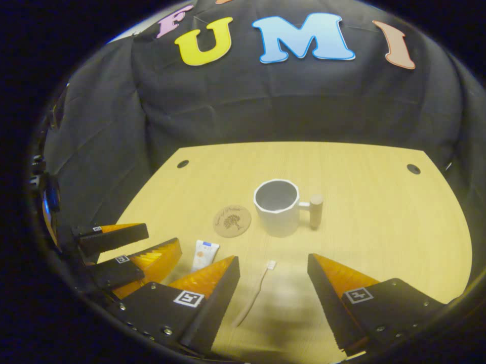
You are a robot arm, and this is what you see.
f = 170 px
Does the coaster fit in 5.9 inches of space side to side?
Answer:
yes
At what distance from the camera does the pale toothbrush appear? A rough figure will do.
Answer:
About 9 inches.
Between the pale toothbrush at pixel [254, 292] and the desktop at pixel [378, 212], how far is it? A rough figure will do.
Answer:
The distance is about 13 inches.
Find the distance between the toothpaste tube at pixel [204, 254] and the coaster at pixel [232, 221]. A rough figure will do.
Answer:
It's about 4 inches.
